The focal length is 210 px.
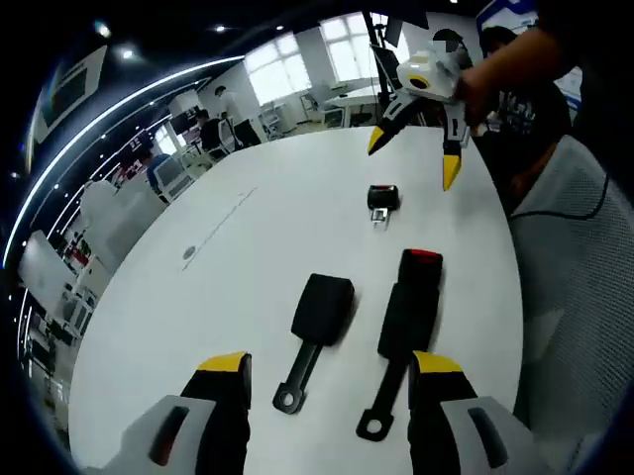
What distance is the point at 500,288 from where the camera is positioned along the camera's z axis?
0.190m

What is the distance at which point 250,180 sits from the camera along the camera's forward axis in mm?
570

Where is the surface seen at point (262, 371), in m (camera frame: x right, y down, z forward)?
(-0.072, 0.136, 0.200)

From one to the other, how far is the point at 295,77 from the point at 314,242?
5.045 m

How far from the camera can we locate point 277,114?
3887mm

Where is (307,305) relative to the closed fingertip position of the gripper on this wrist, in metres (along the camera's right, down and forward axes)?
(-0.023, -0.001, 0.097)

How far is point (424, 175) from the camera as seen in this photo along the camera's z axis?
0.377 metres

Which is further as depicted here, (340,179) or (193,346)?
(340,179)

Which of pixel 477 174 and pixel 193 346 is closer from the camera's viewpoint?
pixel 193 346

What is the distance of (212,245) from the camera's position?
38.6 cm

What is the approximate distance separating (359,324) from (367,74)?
4595 mm

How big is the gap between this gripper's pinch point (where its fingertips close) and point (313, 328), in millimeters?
85

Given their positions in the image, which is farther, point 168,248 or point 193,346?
point 168,248

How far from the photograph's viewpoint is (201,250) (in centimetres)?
38.6

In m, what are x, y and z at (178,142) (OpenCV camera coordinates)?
(-3.286, -2.400, 3.351)

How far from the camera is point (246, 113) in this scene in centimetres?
333.1

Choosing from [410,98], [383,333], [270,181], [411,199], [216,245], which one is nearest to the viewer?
[383,333]

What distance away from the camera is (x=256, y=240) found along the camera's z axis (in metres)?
0.358

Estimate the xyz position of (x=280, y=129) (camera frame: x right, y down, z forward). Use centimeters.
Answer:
(-101.7, -272.2, 405.3)

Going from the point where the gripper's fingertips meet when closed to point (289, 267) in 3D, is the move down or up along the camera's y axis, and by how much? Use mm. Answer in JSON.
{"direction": "up", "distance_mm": 34}

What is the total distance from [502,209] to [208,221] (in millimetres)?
643

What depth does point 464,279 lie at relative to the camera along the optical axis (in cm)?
21.5

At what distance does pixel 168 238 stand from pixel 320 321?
1.769ft

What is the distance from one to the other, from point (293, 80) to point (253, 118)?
4.619 ft

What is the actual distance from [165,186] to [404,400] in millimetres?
3030

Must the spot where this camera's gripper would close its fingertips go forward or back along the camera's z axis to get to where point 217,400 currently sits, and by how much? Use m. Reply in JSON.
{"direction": "back", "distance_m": 0.059}

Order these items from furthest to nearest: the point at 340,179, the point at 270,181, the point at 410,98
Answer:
the point at 270,181 → the point at 340,179 → the point at 410,98
